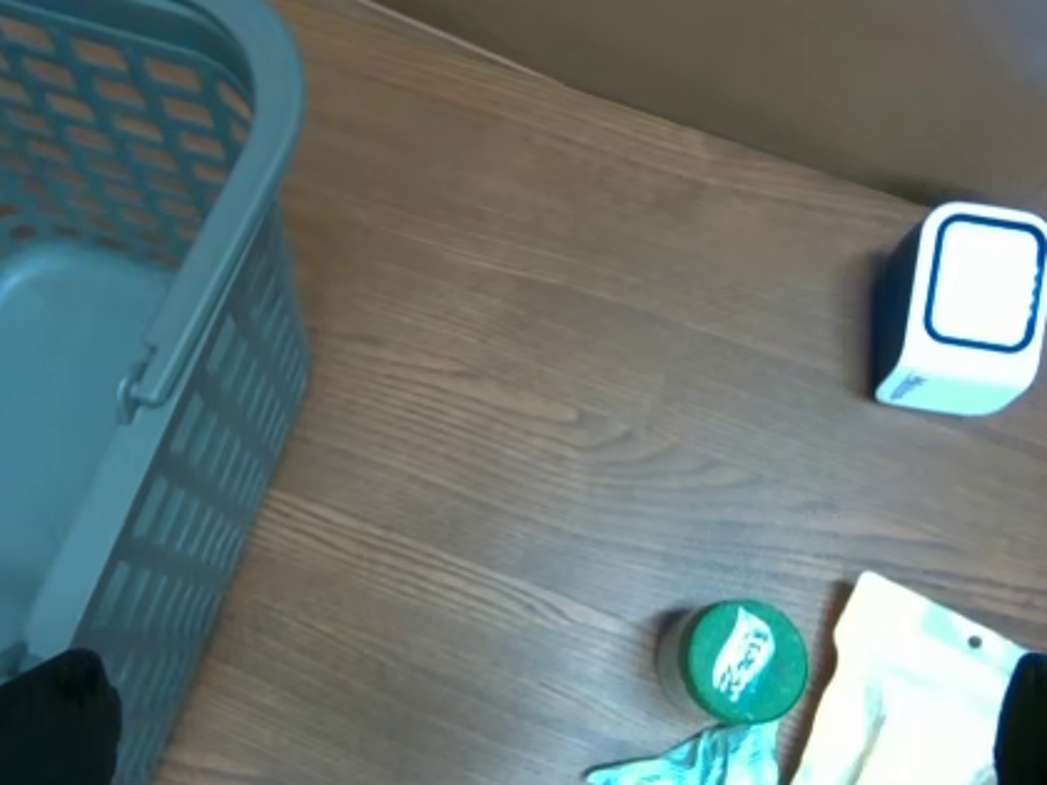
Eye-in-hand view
> Where would the grey basket near <16, 362> land, top or bottom, once the image is given a quarter-turn counterclockwise? Format: JSON
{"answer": "bottom"}
> Where should a highlight box go to cover the grey basket near <16, 362>, right or left? Format: JSON
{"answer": "left"}
